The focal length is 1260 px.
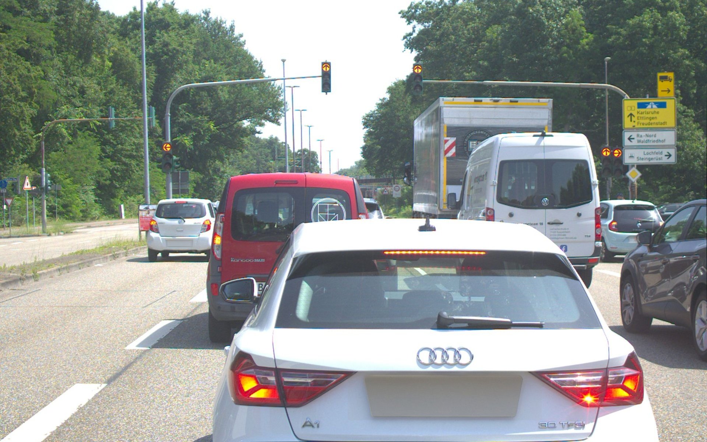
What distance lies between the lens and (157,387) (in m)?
10.1

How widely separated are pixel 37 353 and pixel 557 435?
869 cm

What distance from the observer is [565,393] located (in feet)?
14.9

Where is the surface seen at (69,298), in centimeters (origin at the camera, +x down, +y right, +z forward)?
(123, -424, 1898)

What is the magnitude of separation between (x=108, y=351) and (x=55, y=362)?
0.91m

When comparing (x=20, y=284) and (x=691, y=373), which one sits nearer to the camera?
(x=691, y=373)

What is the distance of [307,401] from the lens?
4.52m

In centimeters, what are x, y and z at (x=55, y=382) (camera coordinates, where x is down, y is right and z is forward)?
(135, -242, 1033)

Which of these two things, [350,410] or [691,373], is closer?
[350,410]

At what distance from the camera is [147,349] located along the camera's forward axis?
41.3 feet

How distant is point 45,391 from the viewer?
9901mm

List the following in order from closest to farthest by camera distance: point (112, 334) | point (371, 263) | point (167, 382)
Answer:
1. point (371, 263)
2. point (167, 382)
3. point (112, 334)

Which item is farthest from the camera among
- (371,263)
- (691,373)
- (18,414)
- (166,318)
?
(166,318)

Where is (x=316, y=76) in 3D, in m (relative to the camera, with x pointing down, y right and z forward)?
(-5.22, -1.30, 47.49)

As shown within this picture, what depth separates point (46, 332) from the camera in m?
14.1

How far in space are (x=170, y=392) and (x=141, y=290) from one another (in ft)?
36.2

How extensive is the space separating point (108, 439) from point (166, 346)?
516cm

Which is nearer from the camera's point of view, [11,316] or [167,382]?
[167,382]

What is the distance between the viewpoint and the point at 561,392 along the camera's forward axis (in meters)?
4.51

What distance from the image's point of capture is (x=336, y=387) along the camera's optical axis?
449 cm

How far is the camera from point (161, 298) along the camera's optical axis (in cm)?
1916

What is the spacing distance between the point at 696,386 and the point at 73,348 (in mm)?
6068

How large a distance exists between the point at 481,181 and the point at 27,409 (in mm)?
15849
